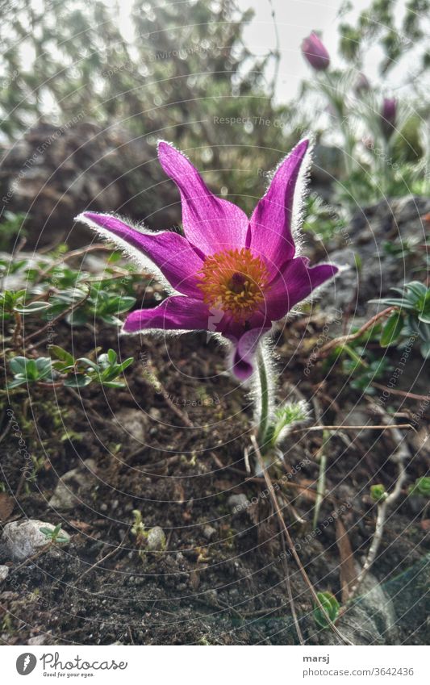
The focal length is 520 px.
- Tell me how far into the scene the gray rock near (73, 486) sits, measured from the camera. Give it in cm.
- 15.3 centimetres
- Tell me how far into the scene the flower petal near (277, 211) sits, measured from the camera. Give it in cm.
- 13.2 centimetres
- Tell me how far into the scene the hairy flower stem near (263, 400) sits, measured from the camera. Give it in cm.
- 15.9 centimetres
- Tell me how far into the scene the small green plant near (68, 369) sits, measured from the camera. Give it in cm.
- 15.5 centimetres
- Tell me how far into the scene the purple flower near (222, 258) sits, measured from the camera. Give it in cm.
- 13.8 centimetres
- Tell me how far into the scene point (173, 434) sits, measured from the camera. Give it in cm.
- 16.9 centimetres
